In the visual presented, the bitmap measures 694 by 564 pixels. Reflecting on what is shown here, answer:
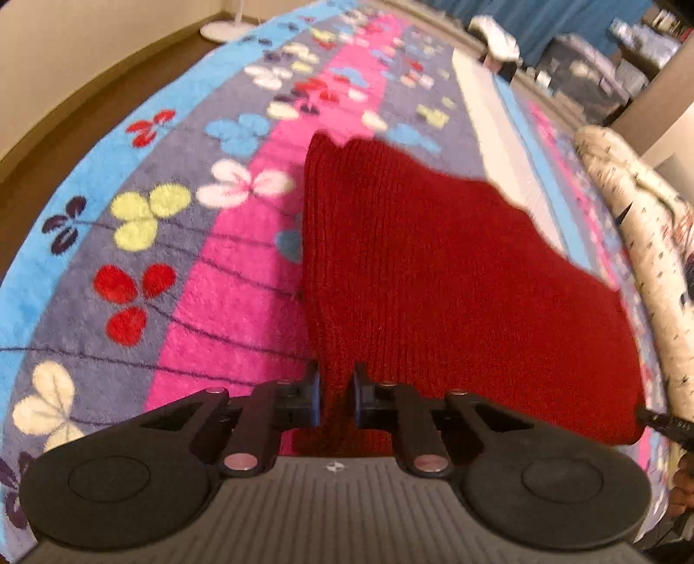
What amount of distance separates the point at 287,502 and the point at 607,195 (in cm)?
142.5

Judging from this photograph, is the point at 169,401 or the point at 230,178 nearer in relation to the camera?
the point at 169,401

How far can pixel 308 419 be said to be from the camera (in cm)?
9.7

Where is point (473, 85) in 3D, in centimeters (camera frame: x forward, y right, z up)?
(79.8, 42.4, 64.8)

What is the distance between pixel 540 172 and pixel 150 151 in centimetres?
79.3

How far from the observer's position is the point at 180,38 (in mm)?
1187

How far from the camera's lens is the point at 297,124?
0.34m

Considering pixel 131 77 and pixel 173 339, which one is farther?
pixel 131 77

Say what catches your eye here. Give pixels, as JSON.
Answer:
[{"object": "cream speckled bolster pillow", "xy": [641, 243]}, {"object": "dark red ribbed knit garment", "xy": [416, 277]}]

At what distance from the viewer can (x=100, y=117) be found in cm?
84.3

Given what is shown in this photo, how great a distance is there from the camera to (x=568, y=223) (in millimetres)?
567

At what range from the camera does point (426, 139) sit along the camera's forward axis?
447 mm

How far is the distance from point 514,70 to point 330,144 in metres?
1.99

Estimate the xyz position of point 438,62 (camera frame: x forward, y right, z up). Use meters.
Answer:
(0.786, 0.312, 0.717)

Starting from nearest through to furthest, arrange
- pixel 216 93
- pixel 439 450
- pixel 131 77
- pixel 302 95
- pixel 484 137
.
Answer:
1. pixel 439 450
2. pixel 216 93
3. pixel 302 95
4. pixel 484 137
5. pixel 131 77

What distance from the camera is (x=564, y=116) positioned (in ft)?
5.02

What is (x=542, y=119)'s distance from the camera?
1087mm

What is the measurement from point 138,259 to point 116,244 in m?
0.02
